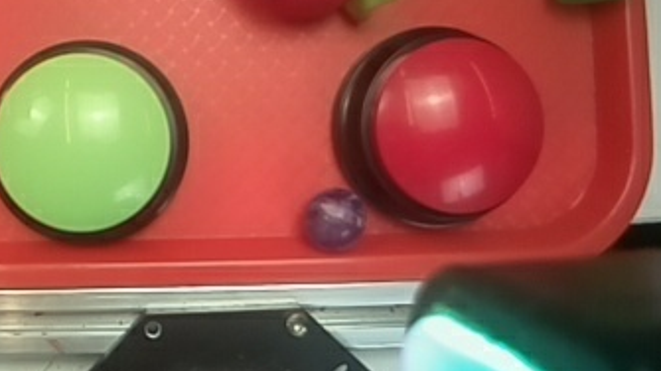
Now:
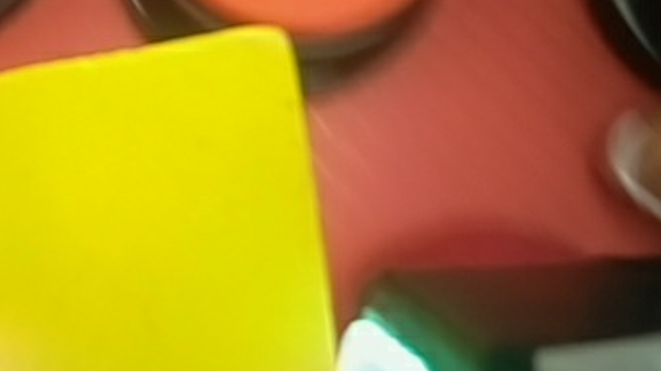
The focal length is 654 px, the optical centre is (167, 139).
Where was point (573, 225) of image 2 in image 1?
out of view
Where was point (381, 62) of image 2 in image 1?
out of view
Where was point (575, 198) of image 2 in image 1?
out of view
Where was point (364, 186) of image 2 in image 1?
out of view
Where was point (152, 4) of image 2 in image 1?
out of view
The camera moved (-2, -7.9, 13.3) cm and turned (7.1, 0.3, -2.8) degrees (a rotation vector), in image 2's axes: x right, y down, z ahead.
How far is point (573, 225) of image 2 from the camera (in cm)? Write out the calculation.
Match in image 1: out of view, so can't triangulate
Depth by eye ≈ 16.8 cm
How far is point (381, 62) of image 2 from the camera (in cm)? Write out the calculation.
Match in image 1: out of view, so can't triangulate
Depth by eye ≈ 17.2 cm
